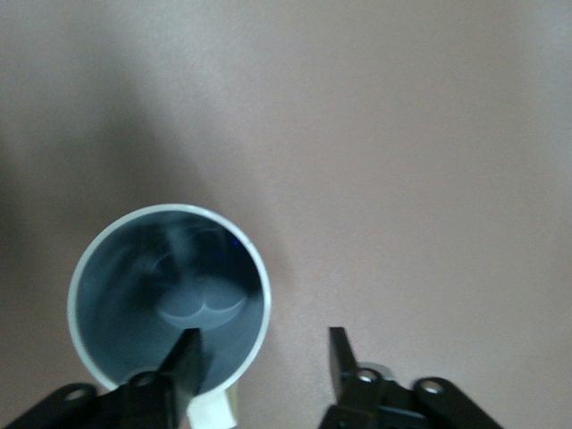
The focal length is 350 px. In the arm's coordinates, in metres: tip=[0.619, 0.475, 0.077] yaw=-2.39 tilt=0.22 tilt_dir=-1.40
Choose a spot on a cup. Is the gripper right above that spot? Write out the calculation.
Cup: pixel (167, 299)
Spot straight below the gripper: (265, 341)
Offset right in the image ≈ -0.058 m
Offset up in the image ≈ 0.011 m
Image right, in the arm's axes = (cos(yaw), sin(yaw)) = (cos(-2.39), sin(-2.39)) = (-0.731, -0.683)
Image up, in the arm's axes = (-sin(yaw), cos(yaw)) = (0.683, -0.731)
Move = offset right * image right + offset up * image up = -0.058 * (-0.731, -0.683) + 0.011 * (0.683, -0.731) = (0.050, 0.032) m
Target = tip + move = (0.619, 0.475) + (0.050, 0.032) = (0.669, 0.507) m
Length of the move = sqrt(0.050^2 + 0.032^2) = 0.059 m
Lined up (within 0.02 m)? 0.059 >= 0.02, so no
